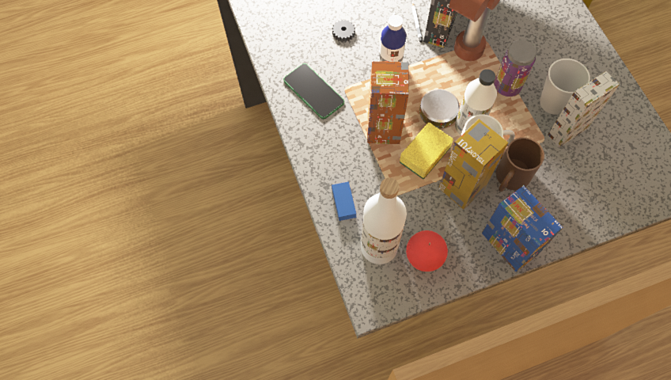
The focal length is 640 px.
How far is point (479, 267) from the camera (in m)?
1.28
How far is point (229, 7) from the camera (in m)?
1.88
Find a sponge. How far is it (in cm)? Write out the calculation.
Location: (426, 150)
Edge pixels: (410, 169), (441, 131)
Span in the image = sqrt((441 - 410)^2 + (169 - 131)^2) = 49 px
Actual span: about 10.7 cm
Distance = focal length * actual span / span in the image = 640 * 10.7 / 49 = 139.8 cm
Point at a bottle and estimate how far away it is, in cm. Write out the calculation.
Location: (383, 223)
Edge pixels: (363, 218), (403, 223)
Span in the image = sqrt((403 - 363)^2 + (223 - 218)^2) = 40 px
Actual span: about 7.0 cm
Distance = focal length * actual span / span in the image = 640 * 7.0 / 40 = 112.0 cm
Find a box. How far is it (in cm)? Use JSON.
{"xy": [471, 163], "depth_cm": 116.3}
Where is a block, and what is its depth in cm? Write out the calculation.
Location: (343, 201)
Edge pixels: (339, 183), (348, 219)
Span in the image = sqrt((348 - 339)^2 + (219 - 183)^2) = 37 px
Actual span: about 8.0 cm
Distance = focal length * actual span / span in the image = 640 * 8.0 / 37 = 138.4 cm
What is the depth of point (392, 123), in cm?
130.6
